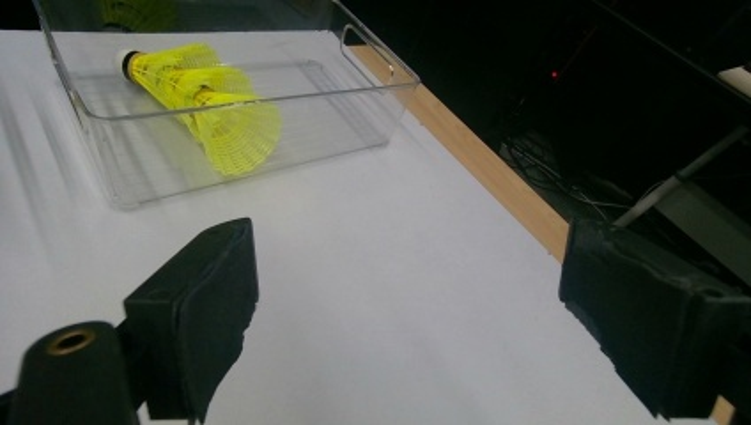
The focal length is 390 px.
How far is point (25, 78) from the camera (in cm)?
30.0
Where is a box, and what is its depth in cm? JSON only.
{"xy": [298, 45], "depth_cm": 47.4}
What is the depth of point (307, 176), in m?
0.335
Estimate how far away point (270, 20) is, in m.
0.436
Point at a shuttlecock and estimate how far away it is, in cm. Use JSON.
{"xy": [232, 121], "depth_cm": 25.3}
